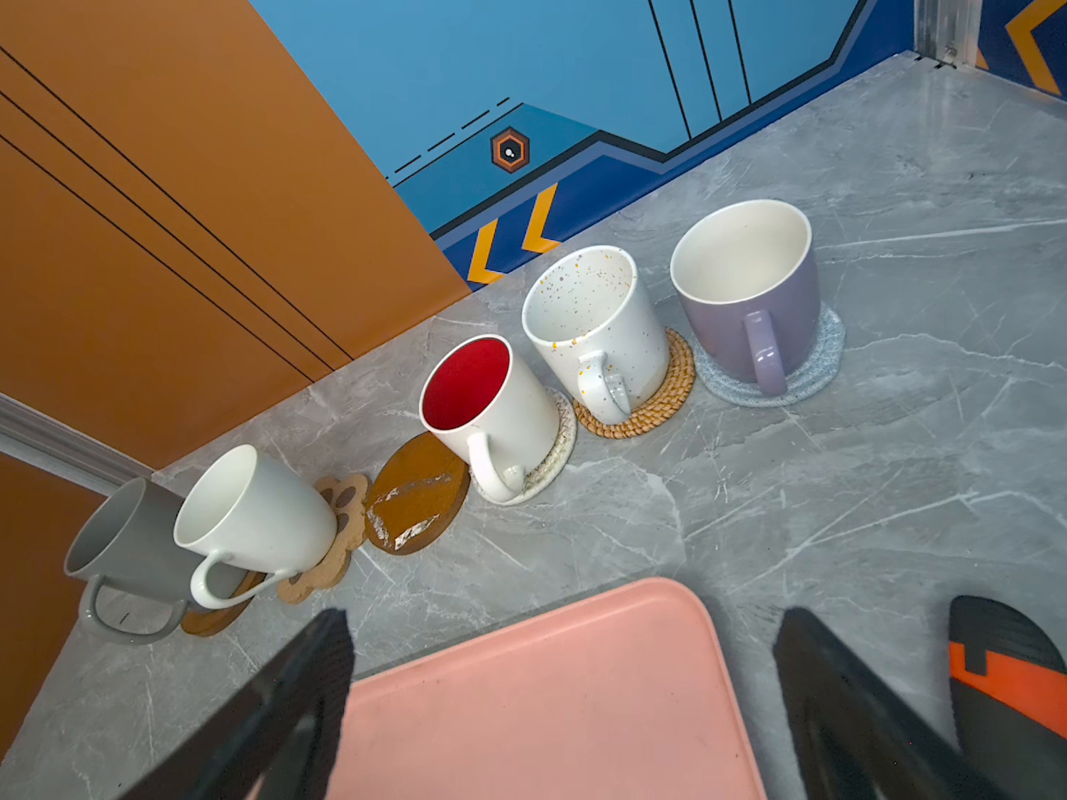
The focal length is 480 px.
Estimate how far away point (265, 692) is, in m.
0.072
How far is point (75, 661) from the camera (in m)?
0.535
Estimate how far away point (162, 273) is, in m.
0.565
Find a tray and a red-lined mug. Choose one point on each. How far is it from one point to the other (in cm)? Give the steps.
Tray: at (584, 703), depth: about 27.3 cm
Red-lined mug: at (489, 409), depth: about 33.0 cm
Gap across the image: about 16.4 cm
Depth gap = 33.0 - 27.3 = 5.7 cm
Distance = sqrt(gap across the image^2 + depth gap^2) = sqrt(16.4^2 + 5.7^2) = 17.4 cm
